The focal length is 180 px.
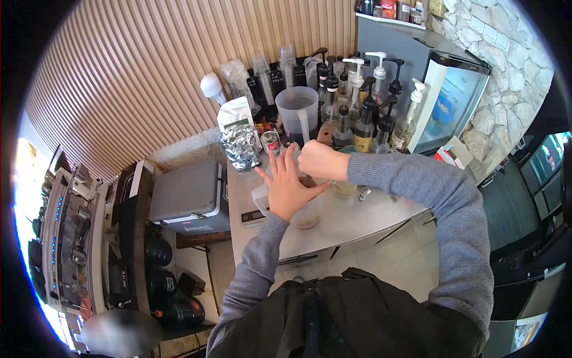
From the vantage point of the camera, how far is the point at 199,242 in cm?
115.6

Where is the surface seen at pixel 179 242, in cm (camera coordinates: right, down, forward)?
(-90.9, 46.4, 116.1)

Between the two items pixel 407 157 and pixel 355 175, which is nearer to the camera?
pixel 407 157

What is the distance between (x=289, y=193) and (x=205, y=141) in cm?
85.3

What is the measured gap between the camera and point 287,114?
0.655 meters

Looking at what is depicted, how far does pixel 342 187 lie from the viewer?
0.664 m

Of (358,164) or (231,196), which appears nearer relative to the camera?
(358,164)

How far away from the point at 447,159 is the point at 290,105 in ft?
2.054

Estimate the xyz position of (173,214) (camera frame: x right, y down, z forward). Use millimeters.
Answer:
(-637, 162, 794)

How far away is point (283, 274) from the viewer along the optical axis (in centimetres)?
133.7

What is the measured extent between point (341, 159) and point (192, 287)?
1.524m

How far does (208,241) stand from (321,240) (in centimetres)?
82.7

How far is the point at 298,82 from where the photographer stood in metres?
0.772

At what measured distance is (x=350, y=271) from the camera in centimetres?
45.0

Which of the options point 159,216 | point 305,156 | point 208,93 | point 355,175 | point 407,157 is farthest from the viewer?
point 159,216

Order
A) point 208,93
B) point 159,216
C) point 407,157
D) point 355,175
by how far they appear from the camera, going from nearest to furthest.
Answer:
point 407,157, point 355,175, point 208,93, point 159,216

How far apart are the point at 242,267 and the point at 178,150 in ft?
3.232

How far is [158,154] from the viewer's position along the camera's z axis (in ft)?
3.155

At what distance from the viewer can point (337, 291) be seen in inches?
11.90

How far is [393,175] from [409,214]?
510 millimetres

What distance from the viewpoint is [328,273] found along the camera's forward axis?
1401 mm

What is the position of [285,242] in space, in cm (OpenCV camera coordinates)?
(-4.7, 25.8, 76.6)
